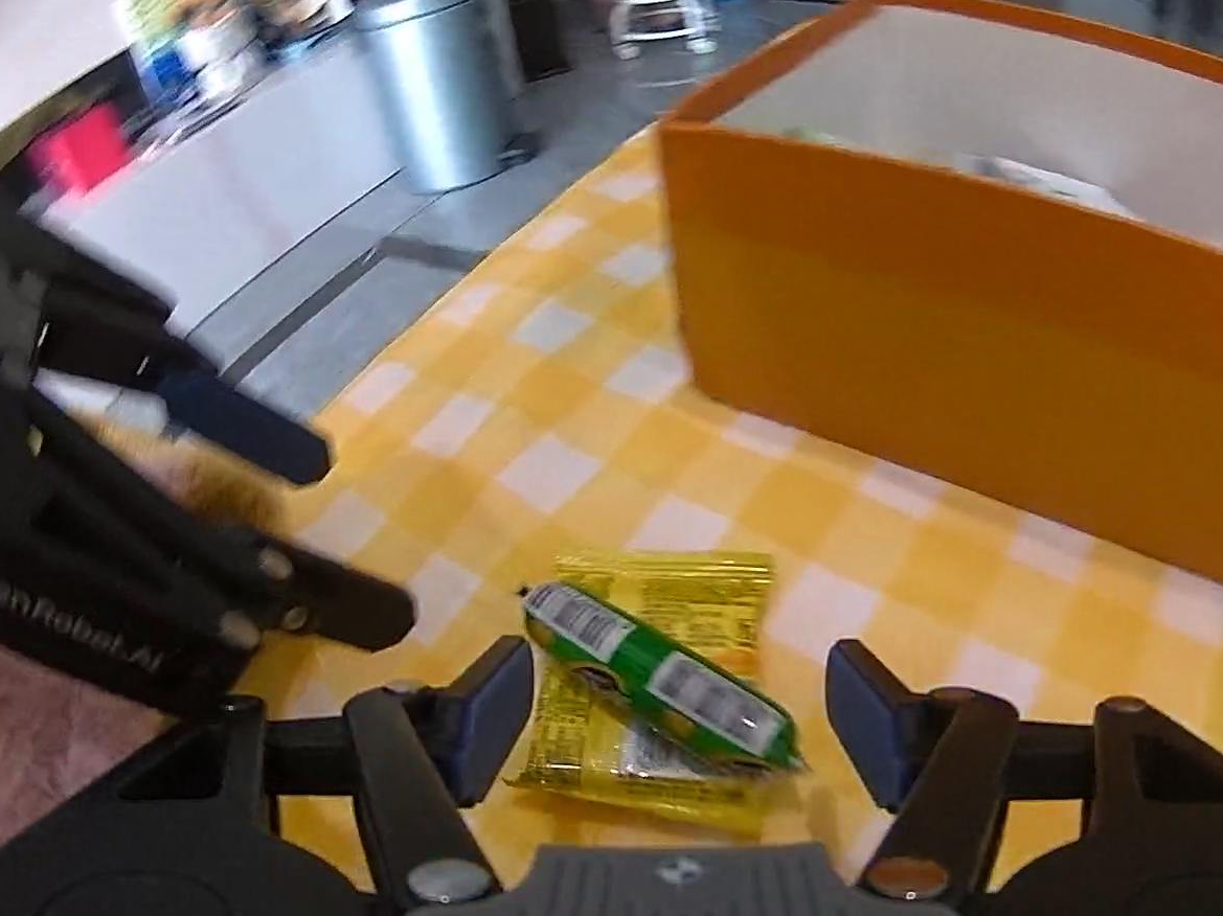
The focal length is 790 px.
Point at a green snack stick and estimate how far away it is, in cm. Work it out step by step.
Location: (696, 705)
Opposite edges: (637, 716), (681, 646)
Apparent size = sqrt((681 - 637)**2 + (716 - 646)**2) = 83 px
Physical size ~ 2.1 cm
Distance from the camera = focal length * physical size / apparent size = 790 * 2.1 / 83 = 20.0 cm
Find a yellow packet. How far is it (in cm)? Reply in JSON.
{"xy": [702, 601], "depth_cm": 22.6}
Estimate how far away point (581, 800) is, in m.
0.197
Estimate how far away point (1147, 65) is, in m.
0.282
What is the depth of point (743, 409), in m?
0.290
